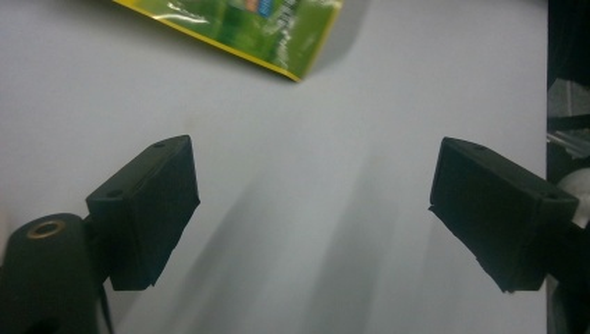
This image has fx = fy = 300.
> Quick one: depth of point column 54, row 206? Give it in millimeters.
That's 108 mm.
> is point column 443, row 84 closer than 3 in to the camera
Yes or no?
No.
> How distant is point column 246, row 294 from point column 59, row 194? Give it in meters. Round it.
Around 0.08 m, point to point.
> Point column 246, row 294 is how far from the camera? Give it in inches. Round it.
4 in.
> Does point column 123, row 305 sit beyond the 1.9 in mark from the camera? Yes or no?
Yes.
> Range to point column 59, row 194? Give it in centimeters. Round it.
Estimated at 11 cm.
